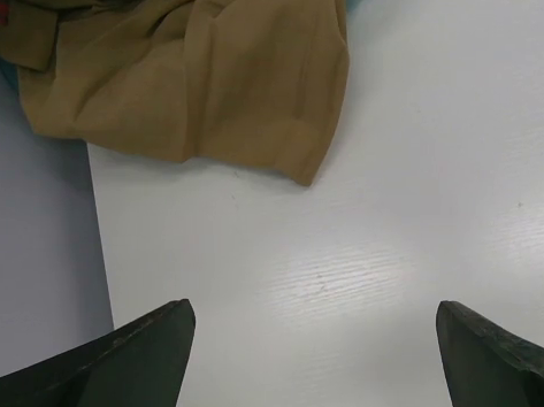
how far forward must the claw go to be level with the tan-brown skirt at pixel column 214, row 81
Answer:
25.7 cm
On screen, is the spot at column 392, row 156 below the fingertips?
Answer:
no
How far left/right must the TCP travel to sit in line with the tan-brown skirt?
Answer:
left by 8.7 cm
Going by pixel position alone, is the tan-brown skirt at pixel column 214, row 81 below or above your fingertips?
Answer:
above
